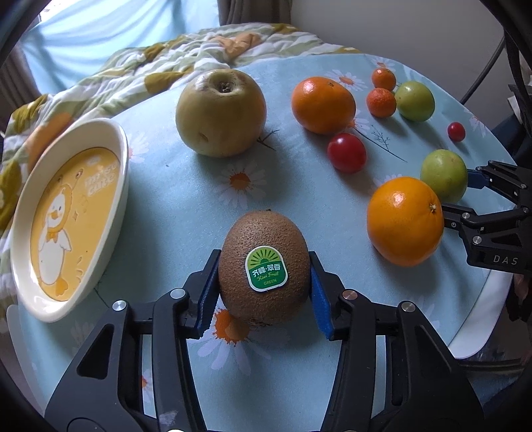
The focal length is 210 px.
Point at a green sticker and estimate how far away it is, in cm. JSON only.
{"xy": [266, 272], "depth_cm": 8.7}
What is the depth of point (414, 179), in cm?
10.5
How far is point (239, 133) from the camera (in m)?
0.13
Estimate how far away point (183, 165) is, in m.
0.16
